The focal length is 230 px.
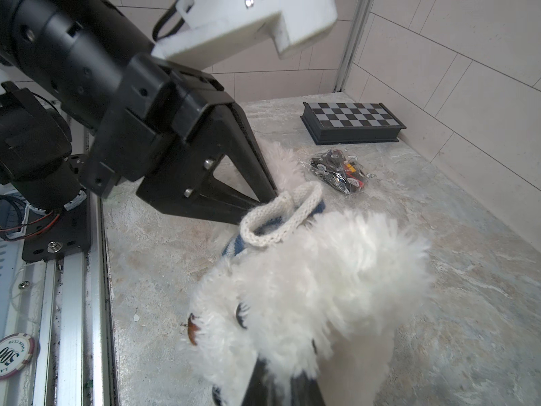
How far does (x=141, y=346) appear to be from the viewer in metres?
0.26

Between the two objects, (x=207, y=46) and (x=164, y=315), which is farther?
(x=164, y=315)

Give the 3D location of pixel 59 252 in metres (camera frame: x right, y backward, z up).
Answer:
(-0.280, -0.308, -0.062)

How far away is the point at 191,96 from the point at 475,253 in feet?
1.72

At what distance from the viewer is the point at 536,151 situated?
1.415 feet

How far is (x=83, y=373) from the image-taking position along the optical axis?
0.23 metres

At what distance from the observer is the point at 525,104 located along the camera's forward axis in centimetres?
43.5

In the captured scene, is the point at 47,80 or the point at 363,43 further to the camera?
the point at 363,43

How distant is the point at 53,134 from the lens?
0.29 meters

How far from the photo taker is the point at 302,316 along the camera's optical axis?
73 millimetres

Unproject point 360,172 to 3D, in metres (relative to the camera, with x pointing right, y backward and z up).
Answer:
(0.188, -0.472, 0.056)

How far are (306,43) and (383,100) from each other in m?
0.69

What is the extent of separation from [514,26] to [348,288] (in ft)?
2.13

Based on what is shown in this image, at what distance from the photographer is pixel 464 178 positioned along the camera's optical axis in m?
0.54

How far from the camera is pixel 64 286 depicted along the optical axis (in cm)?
29.0

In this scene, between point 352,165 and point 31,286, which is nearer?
point 31,286

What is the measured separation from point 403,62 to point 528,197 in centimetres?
41.7
